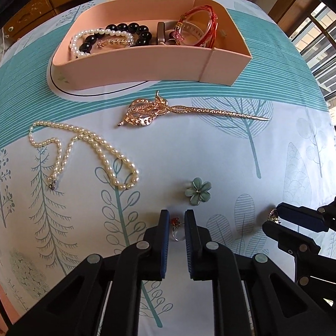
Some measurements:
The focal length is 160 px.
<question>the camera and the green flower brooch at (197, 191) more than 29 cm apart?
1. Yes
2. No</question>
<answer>2</answer>
